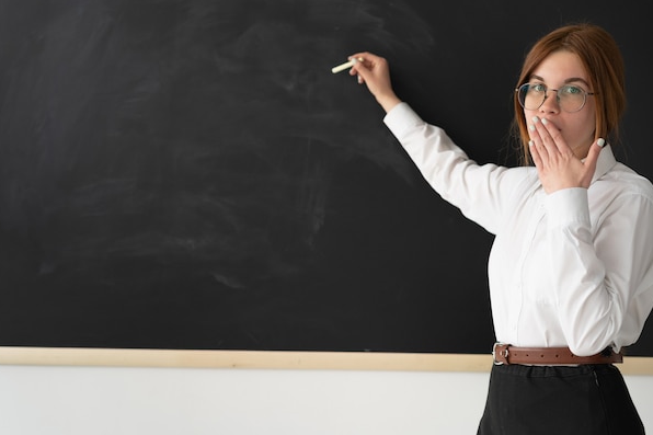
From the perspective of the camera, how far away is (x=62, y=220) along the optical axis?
2607 mm

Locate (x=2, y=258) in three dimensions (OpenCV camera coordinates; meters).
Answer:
(-1.04, 0.13, 2.62)

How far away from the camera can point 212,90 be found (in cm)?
257

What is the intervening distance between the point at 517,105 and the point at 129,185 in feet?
4.01

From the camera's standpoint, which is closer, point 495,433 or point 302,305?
point 495,433

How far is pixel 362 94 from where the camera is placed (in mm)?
2527

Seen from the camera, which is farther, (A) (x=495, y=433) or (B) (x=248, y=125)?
(B) (x=248, y=125)

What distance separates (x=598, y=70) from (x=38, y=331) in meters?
1.84

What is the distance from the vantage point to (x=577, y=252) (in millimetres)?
1742

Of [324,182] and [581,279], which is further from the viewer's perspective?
[324,182]

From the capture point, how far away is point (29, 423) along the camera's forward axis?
262 cm

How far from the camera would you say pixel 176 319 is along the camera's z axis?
8.43 ft

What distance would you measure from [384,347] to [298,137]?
0.70 metres

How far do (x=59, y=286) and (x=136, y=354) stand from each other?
0.33 metres

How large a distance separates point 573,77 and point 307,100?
88 cm

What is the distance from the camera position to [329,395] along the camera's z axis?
8.28 ft

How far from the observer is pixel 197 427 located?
8.42ft

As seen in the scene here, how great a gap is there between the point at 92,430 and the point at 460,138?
1474 millimetres

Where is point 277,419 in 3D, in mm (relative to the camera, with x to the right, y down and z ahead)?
(-151, 626, 2542)

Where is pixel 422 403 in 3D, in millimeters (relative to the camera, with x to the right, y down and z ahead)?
(291, 566, 2489)

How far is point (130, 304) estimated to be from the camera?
8.47 feet
